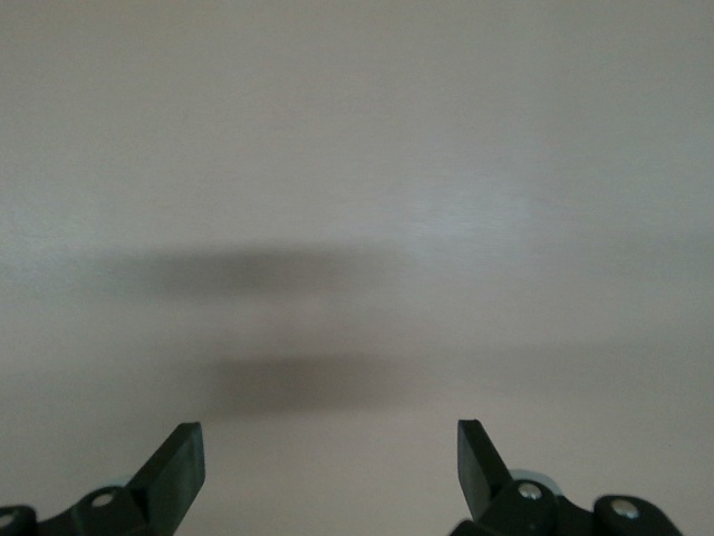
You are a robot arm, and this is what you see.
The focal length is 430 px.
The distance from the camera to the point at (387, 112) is 266 millimeters.
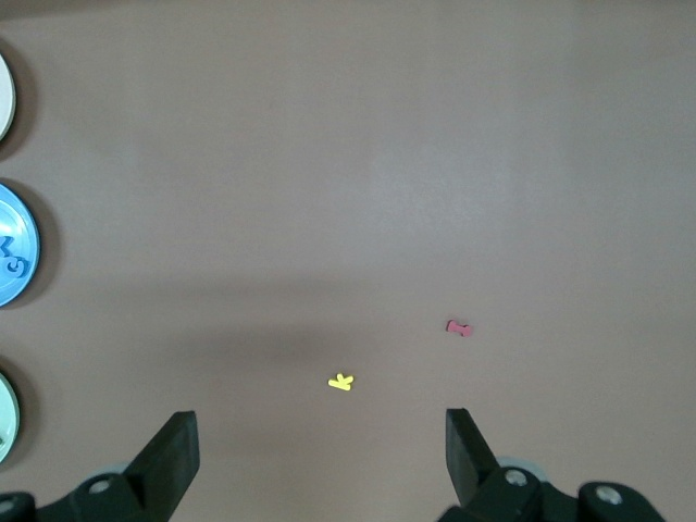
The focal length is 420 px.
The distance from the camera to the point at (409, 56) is 586 millimeters.
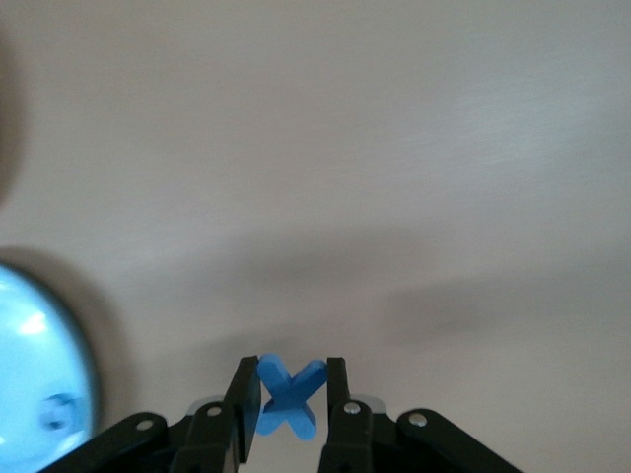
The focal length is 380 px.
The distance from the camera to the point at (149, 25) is 248 millimeters.
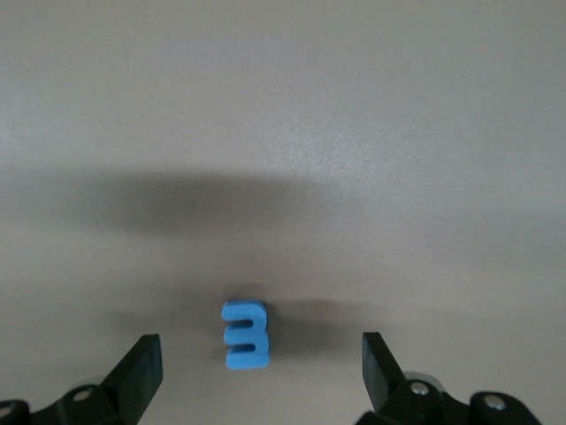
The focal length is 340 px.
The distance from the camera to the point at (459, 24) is 180 millimeters.
